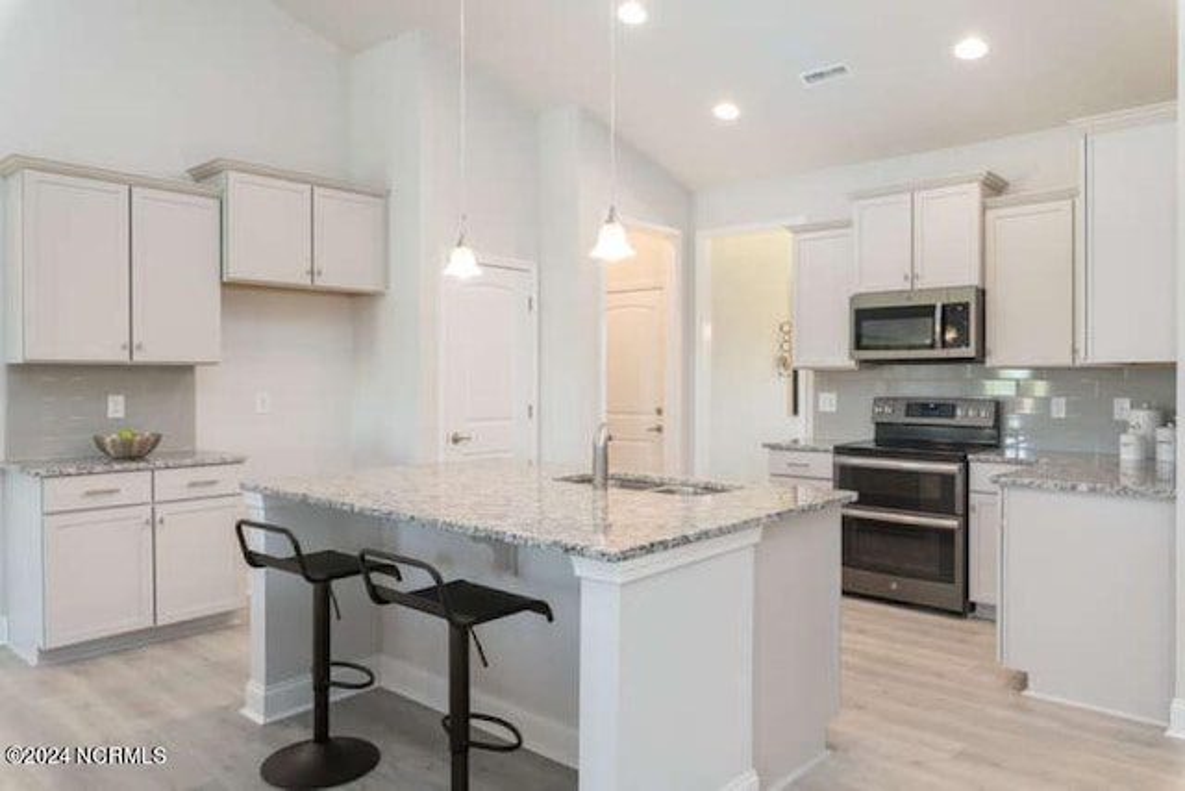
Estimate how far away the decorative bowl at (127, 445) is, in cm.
403.9
